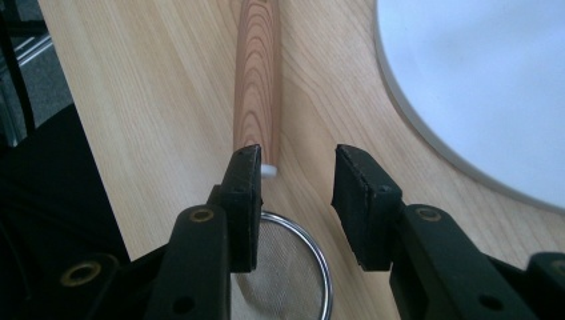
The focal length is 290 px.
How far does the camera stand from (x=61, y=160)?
11.50 inches

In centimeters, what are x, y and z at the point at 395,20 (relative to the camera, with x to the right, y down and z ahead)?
(5.6, -6.9, 14.2)

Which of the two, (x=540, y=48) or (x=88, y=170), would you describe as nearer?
(x=540, y=48)

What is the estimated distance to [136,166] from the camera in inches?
6.96

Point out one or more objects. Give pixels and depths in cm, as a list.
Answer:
- handle [259,80]: 14.1 cm

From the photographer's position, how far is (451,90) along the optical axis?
134 millimetres

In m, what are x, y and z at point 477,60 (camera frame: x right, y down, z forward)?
(0.091, -0.046, 0.133)

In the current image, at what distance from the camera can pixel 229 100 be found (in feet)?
0.554

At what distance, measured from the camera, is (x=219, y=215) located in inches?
2.79

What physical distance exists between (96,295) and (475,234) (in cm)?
14.9

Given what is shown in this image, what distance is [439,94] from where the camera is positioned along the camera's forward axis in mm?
135

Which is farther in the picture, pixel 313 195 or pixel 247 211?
pixel 313 195

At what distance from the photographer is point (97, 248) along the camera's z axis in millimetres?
267

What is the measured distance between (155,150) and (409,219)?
0.153m

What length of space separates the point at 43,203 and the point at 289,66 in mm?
275

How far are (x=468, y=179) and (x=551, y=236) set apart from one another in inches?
1.59

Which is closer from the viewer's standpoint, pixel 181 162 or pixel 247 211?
pixel 247 211

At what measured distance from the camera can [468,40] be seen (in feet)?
0.444
